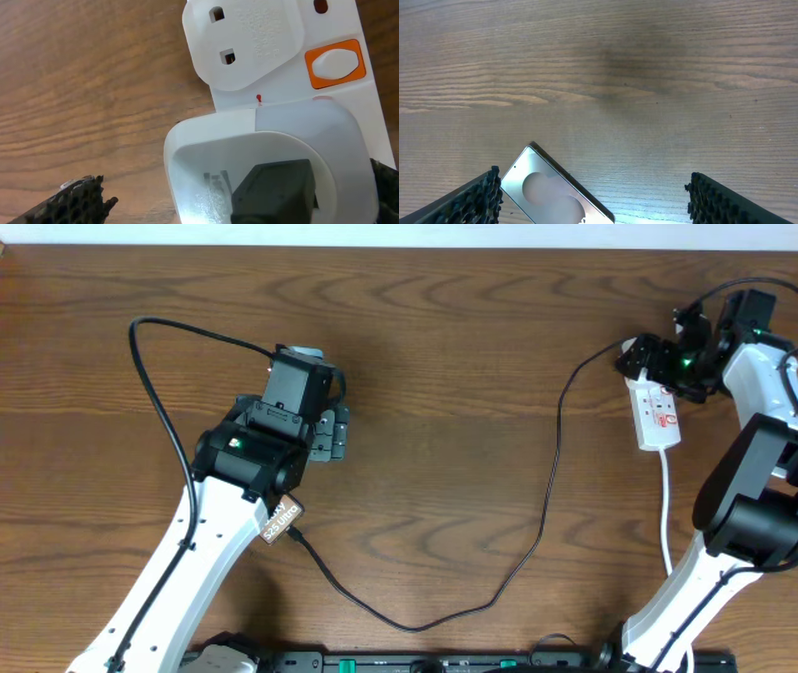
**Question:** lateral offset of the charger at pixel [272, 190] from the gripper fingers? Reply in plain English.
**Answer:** With respect to the gripper tips, the lateral displacement of the charger at pixel [272, 190] is 12 mm right.

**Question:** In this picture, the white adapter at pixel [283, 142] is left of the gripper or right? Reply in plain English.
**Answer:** To bring the tool in line with the white adapter at pixel [283, 142], nudge it right.

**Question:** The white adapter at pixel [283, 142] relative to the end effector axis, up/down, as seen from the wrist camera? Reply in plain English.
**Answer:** To line the gripper up with the white adapter at pixel [283, 142] in its own frame, it must move 30 mm up.

